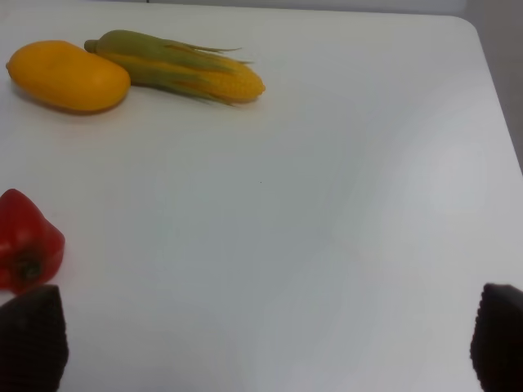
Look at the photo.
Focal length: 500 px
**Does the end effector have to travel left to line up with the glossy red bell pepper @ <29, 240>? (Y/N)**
Y

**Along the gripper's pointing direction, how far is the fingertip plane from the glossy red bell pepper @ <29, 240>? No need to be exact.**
21 cm

